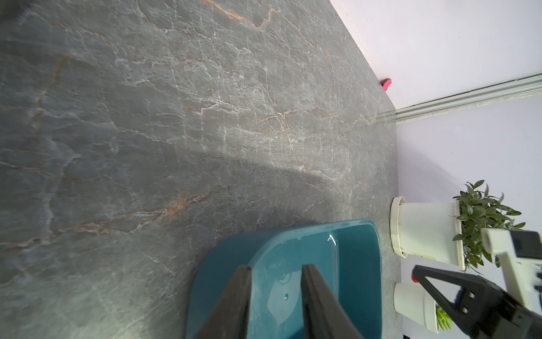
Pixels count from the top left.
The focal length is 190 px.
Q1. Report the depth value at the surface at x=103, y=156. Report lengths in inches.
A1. 4.5

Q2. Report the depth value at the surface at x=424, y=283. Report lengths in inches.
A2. 10.8

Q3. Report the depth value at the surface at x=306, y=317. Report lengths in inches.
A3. 3.1

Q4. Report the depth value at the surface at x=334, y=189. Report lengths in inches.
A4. 12.3

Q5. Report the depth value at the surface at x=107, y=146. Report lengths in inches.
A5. 4.6

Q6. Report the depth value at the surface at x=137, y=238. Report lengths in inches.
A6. 4.8

